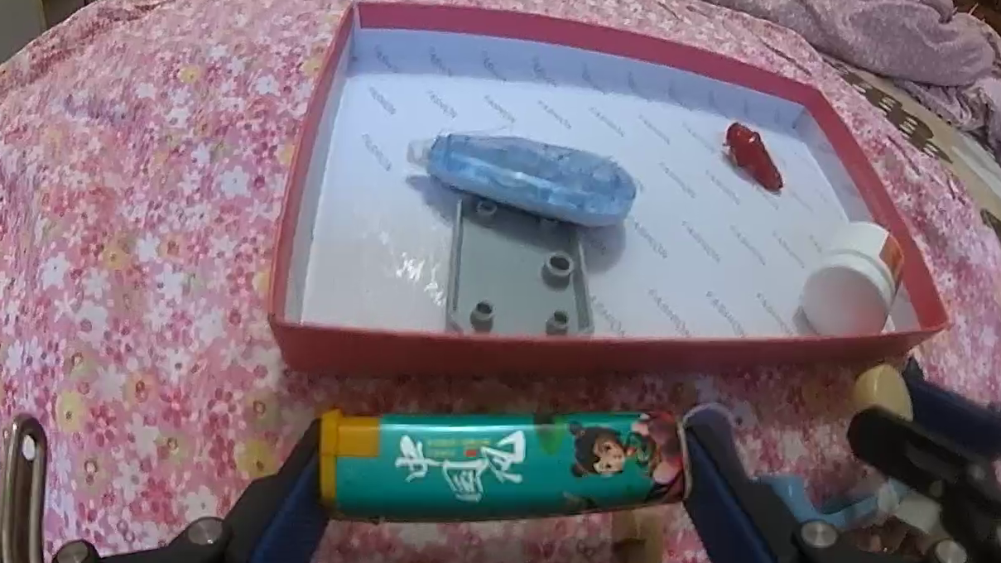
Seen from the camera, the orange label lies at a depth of 0.172 m.
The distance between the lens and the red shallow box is 0.139 m.
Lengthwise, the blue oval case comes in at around 0.079 m.
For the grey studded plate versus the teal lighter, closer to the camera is the teal lighter.
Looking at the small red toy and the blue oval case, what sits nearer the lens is the blue oval case.
